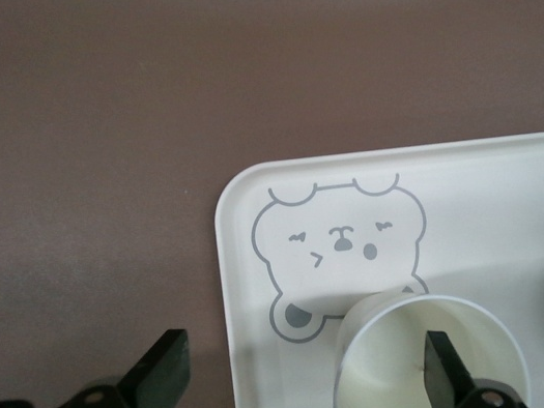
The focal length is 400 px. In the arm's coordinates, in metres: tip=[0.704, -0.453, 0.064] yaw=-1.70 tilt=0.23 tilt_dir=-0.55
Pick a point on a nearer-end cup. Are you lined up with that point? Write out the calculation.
Nearer-end cup: at (389, 378)
Where the gripper would land: (303, 324)
Error right in the image: about 0.049 m
Error up in the image: about -0.032 m
Image right, in the arm's axes = (cos(yaw), sin(yaw)) = (cos(-1.70), sin(-1.70)) = (-0.129, -0.992)
Image up, in the arm's axes = (-sin(yaw), cos(yaw)) = (0.992, -0.129)
Move = error right * image right + error up * image up = 0.049 * (-0.129, -0.992) + (-0.032) * (0.992, -0.129) = (-0.038, -0.044) m
New position = tip + move = (0.704, -0.453) + (-0.038, -0.044) = (0.666, -0.497) m
Distance to move = sqrt((-0.038)^2 + (-0.044)^2) = 0.058 m
Lined up (within 0.02 m)? 0.058 >= 0.02, so no
